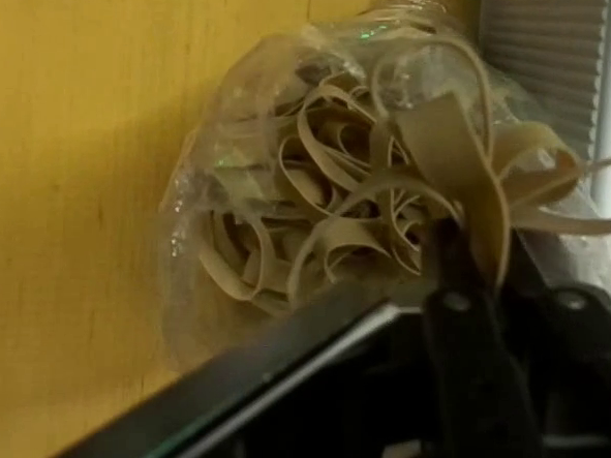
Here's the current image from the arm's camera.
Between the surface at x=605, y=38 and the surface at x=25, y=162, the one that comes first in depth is the surface at x=605, y=38.
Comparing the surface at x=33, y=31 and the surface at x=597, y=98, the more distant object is the surface at x=33, y=31.
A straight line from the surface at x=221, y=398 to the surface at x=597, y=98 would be 21.0 centimetres long.
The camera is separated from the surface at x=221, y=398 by 10.3 centimetres.
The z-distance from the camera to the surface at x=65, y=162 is 43.2 centimetres.
